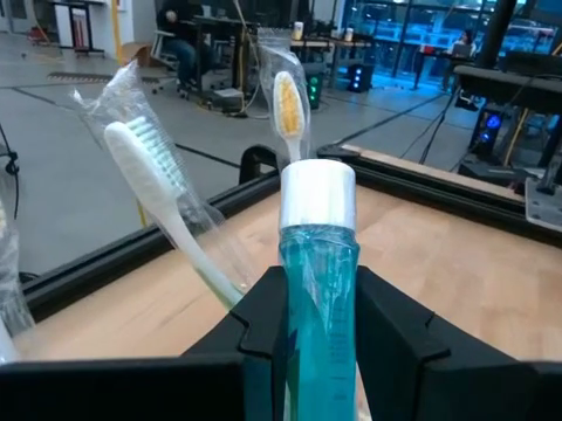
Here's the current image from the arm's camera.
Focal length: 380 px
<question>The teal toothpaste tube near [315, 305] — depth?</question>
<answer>Roughly 88 millimetres.</answer>
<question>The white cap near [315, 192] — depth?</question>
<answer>Roughly 99 millimetres.</answer>
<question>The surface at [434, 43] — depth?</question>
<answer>Roughly 5071 millimetres.</answer>
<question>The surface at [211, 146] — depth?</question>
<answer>Roughly 3150 millimetres.</answer>
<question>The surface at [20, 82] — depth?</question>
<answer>Roughly 4130 millimetres.</answer>
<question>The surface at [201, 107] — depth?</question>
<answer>Roughly 4303 millimetres.</answer>
